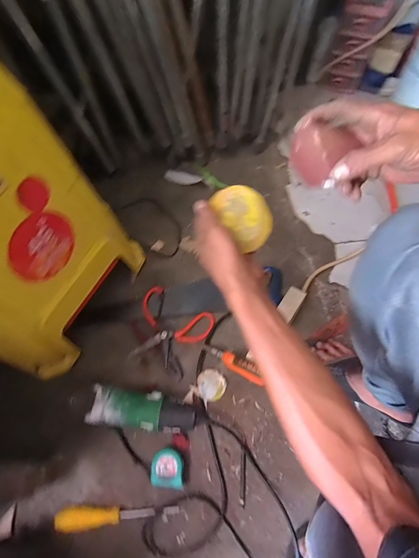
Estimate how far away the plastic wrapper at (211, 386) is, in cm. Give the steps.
Endpoints: (211, 368), (211, 402)
Physical size ≈ 7.1 cm
Apparent size = 402 - 368 = 34 px
Focal length ≈ 290 px
Distance from the camera = focal length × physical size / apparent size = 290 × 7.1 / 34 = 60.6 cm
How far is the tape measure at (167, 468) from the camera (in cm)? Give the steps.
Endpoints: (167, 447), (167, 488)
Physical size ≈ 7.7 cm
Apparent size = 488 - 447 = 41 px
Distance from the camera = focal length × physical size / apparent size = 290 × 7.7 / 41 = 54.5 cm
